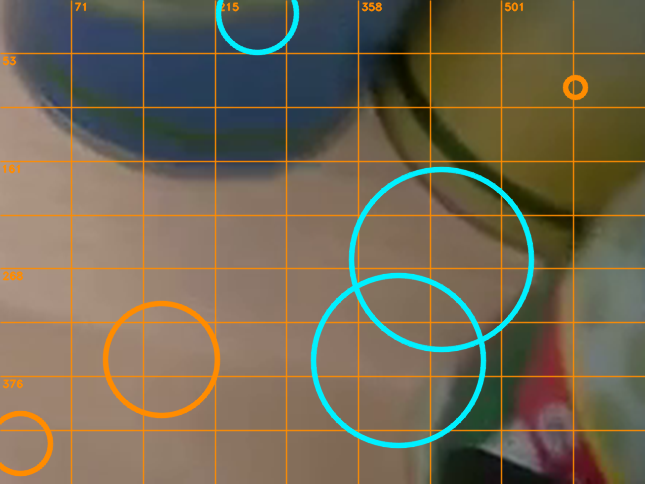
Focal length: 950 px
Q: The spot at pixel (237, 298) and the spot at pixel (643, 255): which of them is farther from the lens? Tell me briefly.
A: the spot at pixel (237, 298)
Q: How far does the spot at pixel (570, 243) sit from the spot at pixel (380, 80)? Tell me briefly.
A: ~4.4 cm
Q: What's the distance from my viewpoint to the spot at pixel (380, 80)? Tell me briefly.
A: Somewhere near 17.8 cm.
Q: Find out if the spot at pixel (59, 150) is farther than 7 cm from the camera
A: yes
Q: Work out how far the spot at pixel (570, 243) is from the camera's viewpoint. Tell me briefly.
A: Roughly 17.6 cm from the viewpoint.
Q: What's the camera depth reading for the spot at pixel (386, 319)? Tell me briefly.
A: About 16.7 cm.
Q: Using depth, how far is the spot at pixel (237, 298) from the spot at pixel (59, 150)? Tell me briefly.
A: Just about 4.2 cm.
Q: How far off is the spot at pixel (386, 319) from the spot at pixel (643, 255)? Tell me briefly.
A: ~7.6 cm
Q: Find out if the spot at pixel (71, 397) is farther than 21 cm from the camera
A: no
